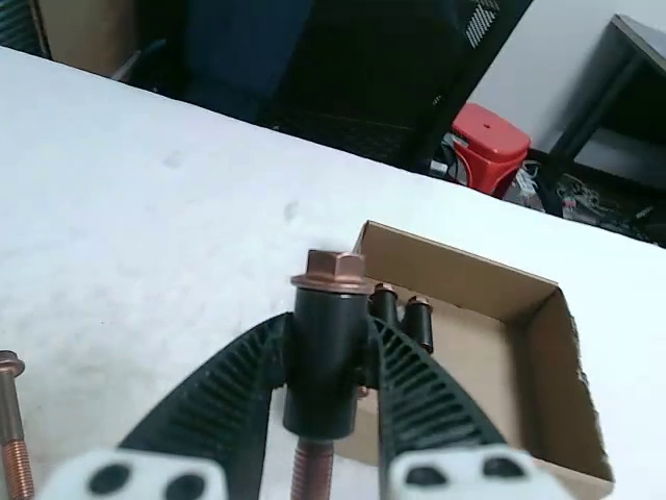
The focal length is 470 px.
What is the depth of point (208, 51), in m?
0.580
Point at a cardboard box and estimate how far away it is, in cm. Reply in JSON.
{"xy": [505, 333], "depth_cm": 36.3}
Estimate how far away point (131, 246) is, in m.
0.340
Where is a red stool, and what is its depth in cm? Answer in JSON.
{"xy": [497, 160], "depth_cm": 128.4}
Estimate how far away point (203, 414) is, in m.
0.091
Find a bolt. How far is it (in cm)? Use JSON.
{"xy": [331, 271], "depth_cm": 12.2}
